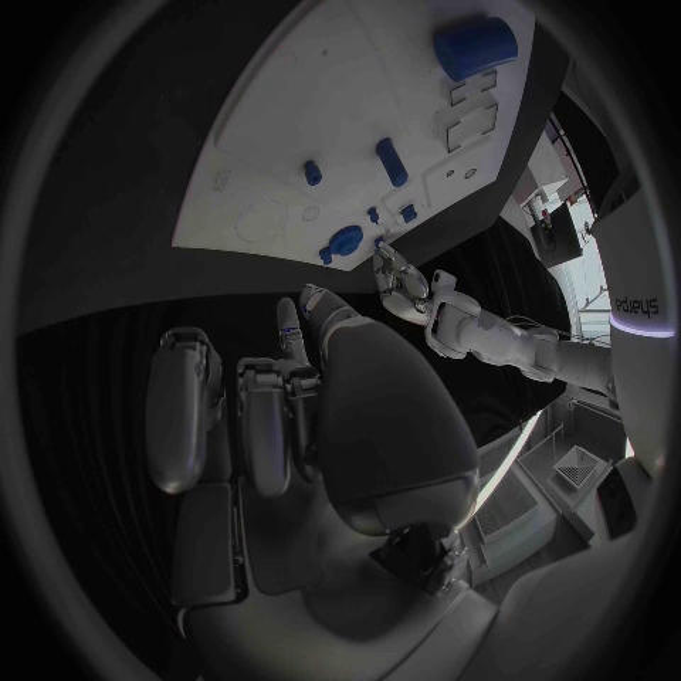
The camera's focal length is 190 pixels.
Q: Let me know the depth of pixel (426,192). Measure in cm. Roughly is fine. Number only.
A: 25
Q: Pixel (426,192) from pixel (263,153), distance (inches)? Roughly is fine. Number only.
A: 10
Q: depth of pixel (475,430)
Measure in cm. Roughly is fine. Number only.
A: 102
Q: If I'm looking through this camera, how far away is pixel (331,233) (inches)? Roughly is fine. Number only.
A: 11
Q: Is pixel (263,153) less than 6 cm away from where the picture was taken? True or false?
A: false
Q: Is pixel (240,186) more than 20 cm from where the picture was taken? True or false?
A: false
